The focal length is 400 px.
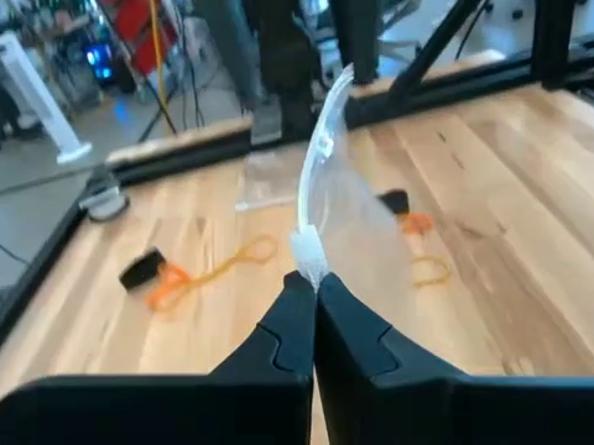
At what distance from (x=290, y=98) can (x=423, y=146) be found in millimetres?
210

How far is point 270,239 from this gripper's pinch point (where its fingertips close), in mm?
350

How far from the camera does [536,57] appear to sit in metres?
0.582

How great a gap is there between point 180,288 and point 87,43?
15.166 ft

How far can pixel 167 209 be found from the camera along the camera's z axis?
57.4cm

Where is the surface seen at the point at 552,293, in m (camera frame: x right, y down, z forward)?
(0.198, 0.055, 0.317)

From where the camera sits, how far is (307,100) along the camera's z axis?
0.612 meters

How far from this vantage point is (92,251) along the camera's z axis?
53.3cm

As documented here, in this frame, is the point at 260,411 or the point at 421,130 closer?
the point at 260,411

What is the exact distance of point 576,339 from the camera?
11.19 inches

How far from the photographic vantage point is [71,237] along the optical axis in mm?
578

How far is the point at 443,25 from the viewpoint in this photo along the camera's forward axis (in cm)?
55.5

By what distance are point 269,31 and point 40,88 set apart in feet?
10.463

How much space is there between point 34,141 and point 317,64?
14.058 feet

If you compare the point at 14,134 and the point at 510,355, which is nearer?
the point at 510,355

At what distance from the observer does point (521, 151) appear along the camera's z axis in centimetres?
47.3

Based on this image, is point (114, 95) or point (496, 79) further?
point (114, 95)

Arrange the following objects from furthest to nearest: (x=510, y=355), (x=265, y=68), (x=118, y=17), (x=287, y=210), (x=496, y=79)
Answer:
(x=118, y=17) > (x=496, y=79) > (x=265, y=68) > (x=287, y=210) > (x=510, y=355)

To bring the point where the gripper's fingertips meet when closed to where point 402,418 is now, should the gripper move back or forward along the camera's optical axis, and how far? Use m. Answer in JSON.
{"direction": "back", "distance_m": 0.061}

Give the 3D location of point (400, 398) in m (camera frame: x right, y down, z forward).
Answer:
(0.013, 0.022, 0.050)

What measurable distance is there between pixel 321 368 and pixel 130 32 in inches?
162.99

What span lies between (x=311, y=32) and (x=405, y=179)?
0.780ft

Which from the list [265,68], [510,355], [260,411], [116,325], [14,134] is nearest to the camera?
[260,411]

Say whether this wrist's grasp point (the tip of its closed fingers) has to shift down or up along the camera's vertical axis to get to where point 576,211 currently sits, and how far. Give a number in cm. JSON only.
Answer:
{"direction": "up", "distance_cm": 3.0}

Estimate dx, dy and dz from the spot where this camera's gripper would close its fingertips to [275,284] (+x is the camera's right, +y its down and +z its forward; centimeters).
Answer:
(-2.7, 4.2, 28.7)

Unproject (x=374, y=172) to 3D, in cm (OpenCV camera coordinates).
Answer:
(9.7, -6.3, 51.4)

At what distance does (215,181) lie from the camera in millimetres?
603
